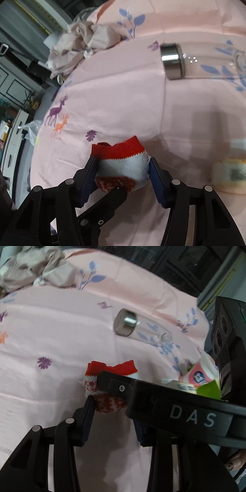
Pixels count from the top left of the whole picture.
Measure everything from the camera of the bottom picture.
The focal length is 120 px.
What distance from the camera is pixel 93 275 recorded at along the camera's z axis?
0.363 meters

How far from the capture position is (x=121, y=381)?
88 millimetres

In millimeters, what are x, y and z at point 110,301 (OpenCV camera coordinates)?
(-46, -256, 386)

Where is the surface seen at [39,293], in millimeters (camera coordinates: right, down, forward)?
(-256, -242, 233)

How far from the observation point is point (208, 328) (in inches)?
24.92

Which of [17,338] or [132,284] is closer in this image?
[17,338]

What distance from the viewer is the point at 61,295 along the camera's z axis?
0.274 meters

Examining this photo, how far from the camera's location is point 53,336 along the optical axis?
0.600 ft

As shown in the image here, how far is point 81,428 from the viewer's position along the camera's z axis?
0.066 meters

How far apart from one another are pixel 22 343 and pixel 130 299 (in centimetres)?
48.1

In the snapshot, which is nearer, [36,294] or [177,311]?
[36,294]

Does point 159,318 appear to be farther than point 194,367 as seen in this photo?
Yes

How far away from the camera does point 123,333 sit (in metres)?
0.265

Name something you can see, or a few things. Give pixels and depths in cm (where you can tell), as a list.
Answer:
- pink packet [199, 375]: 22.6 cm
- crumpled beige cloth [29, 270]
- steel cap [125, 324]: 24.3 cm

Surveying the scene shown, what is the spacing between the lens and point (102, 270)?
1.172ft

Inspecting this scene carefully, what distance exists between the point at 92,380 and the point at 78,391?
0.057 metres

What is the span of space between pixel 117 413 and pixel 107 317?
0.255m

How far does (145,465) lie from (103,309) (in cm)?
39.1
